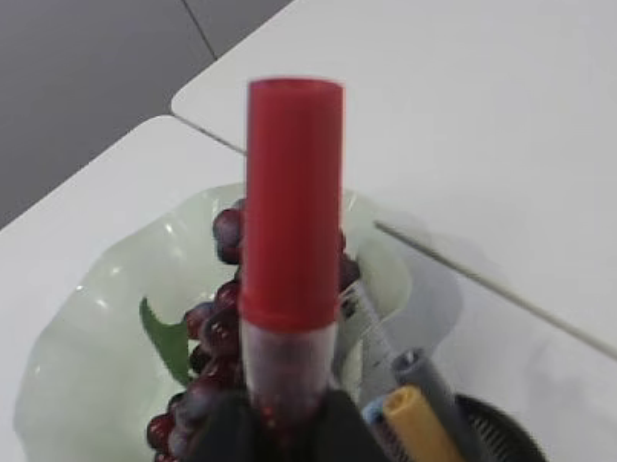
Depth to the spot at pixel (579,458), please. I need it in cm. 32.4cm.
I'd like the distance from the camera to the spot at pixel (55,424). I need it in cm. 40.2cm.
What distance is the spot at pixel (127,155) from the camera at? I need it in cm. 69.4cm.
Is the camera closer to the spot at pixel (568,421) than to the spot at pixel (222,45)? Yes.
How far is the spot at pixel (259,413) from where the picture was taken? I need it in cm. 10.5cm.
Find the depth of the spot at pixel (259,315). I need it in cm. 9.8cm.
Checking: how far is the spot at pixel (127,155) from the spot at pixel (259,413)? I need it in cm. 61.8cm.
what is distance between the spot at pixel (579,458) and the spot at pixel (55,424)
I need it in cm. 26.5cm.
